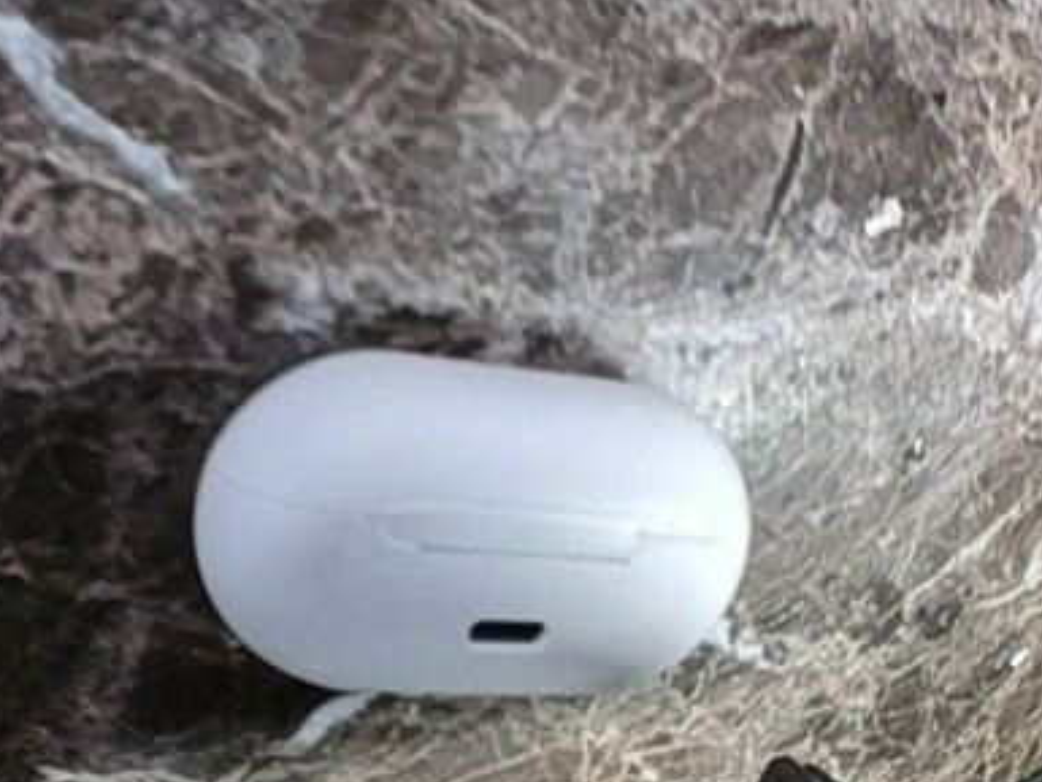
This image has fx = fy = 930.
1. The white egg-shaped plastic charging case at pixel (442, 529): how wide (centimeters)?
3.7 cm
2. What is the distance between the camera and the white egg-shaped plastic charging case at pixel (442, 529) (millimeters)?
93 mm
